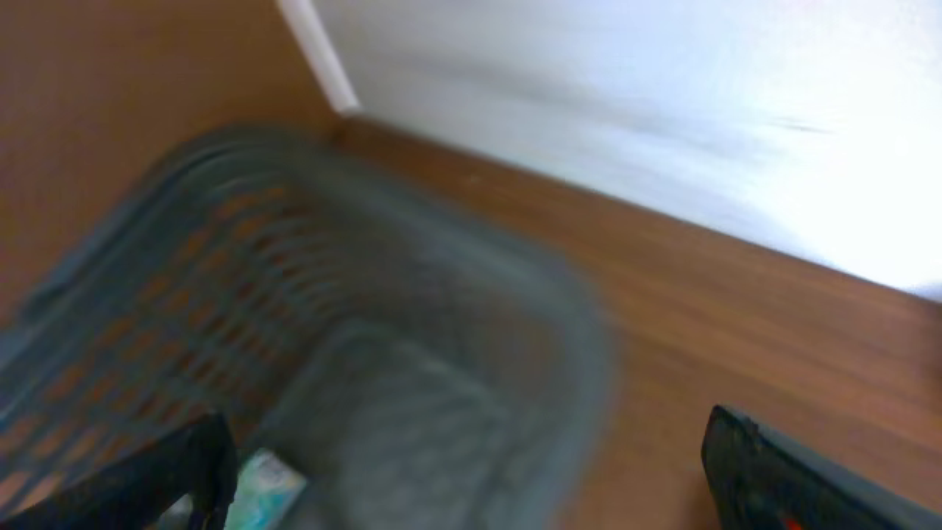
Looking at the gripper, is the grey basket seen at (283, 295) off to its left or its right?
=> left
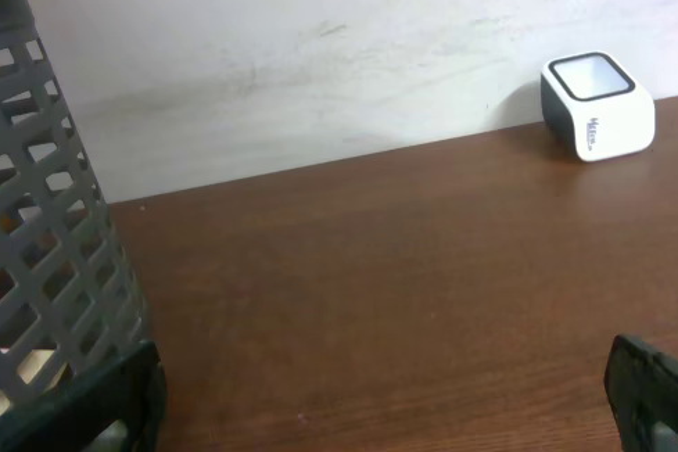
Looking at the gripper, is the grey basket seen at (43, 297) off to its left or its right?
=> left
